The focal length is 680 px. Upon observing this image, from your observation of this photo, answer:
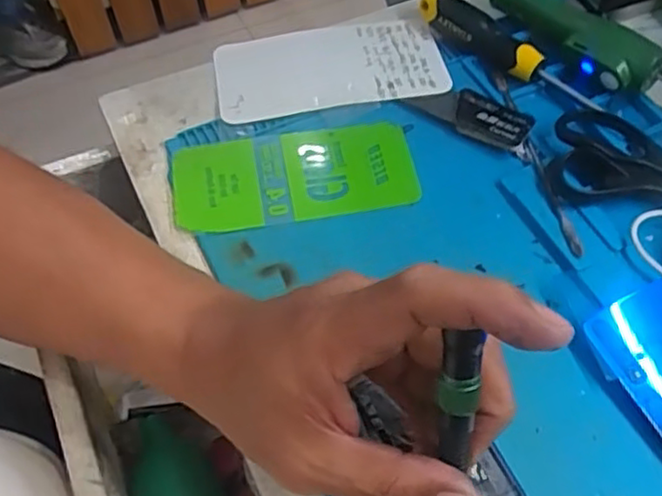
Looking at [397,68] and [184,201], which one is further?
[397,68]

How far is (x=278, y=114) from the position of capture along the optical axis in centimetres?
46.6

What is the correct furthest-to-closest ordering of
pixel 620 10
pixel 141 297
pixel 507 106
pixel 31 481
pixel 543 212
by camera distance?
1. pixel 620 10
2. pixel 507 106
3. pixel 543 212
4. pixel 31 481
5. pixel 141 297

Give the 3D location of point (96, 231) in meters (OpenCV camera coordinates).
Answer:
(-0.116, -0.008, 0.344)

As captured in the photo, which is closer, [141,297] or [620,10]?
[141,297]

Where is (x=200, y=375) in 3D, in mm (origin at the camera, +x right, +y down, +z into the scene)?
(-56, 55, 296)

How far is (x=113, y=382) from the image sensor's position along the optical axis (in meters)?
0.44

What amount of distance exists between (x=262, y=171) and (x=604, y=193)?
216 mm

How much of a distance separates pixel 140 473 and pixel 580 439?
249 millimetres

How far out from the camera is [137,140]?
0.47 meters

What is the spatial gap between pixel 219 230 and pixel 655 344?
10.20 inches

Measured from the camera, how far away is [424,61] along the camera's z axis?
0.49m

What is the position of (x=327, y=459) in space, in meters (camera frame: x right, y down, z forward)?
(-0.001, 0.079, 0.255)

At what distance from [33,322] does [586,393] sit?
0.29 meters

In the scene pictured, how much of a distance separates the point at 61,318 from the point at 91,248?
38 millimetres

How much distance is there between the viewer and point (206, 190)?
43.3 cm

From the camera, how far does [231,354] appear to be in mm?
280

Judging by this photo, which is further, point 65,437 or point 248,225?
point 248,225

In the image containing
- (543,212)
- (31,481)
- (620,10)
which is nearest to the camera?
(31,481)

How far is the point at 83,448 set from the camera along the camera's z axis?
0.37 meters

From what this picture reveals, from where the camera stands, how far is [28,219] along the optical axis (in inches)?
13.18

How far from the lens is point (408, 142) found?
1.509 ft

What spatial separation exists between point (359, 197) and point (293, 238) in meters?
0.05
